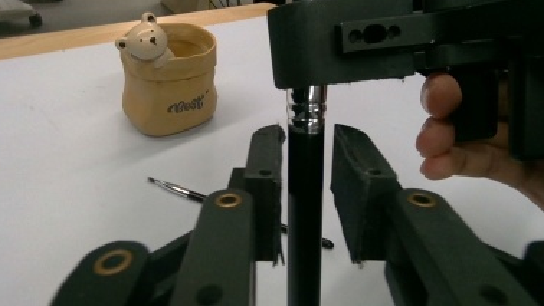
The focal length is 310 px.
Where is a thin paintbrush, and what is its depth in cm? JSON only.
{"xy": [179, 190], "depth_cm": 24.2}
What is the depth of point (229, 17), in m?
0.547
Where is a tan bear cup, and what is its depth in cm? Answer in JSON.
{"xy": [170, 95], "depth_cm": 25.6}
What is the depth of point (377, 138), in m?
0.328
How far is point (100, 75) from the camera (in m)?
0.339
